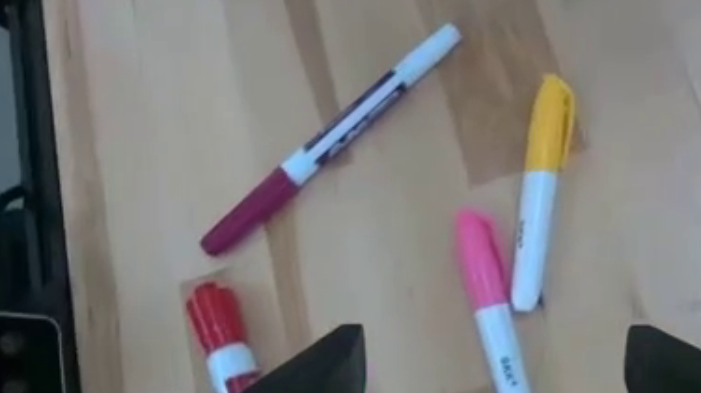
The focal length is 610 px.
What's the camera's distance to pixel (122, 45) in inches?
=> 12.3 inches
hey which is further back, pixel (94, 28) or pixel (435, 265)
=> Pixel (94, 28)
Pixel (146, 99) and pixel (593, 256): which is further from the camera?
=> Pixel (146, 99)
Pixel (379, 181): less than 19 inches from camera?
=> Yes
Estimate the distance from the camera to pixel (140, 390). I need it in inches.
=> 10.2 inches
I want to know how far pixel (140, 390) is from pixel (593, 256). I need it in inches.
=> 7.5 inches
